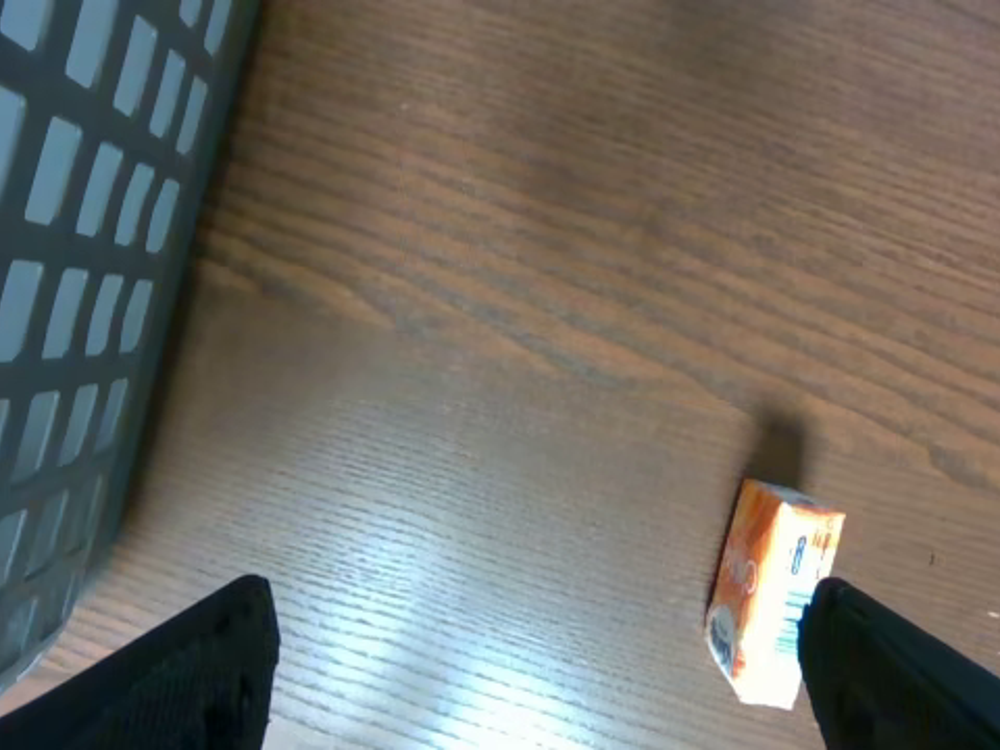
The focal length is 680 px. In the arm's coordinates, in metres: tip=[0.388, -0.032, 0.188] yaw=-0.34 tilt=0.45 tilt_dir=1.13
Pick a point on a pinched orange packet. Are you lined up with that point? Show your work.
Pinched orange packet: at (786, 530)
Going straight down, the gripper lands at: (509, 450)
Offset right in the picture ≈ 0.099 m
Offset up in the picture ≈ -0.023 m
Picture right, in the arm's axes = (cos(yaw), sin(yaw)) = (cos(-0.34), sin(-0.34)) = (0.943, -0.333)
Picture up, in the arm's axes = (-sin(yaw), cos(yaw)) = (0.333, 0.943)
Move = offset right * picture right + offset up * picture up = 0.099 * (0.943, -0.333) + (-0.023) * (0.333, 0.943) = (0.086, -0.055) m
Target = tip + move = (0.388, -0.032) + (0.086, -0.055) = (0.474, -0.087) m
Distance to move = sqrt(0.086^2 + (-0.055)^2) = 0.102 m
Lined up (within 0.02 m)? 0.102 >= 0.02, so no
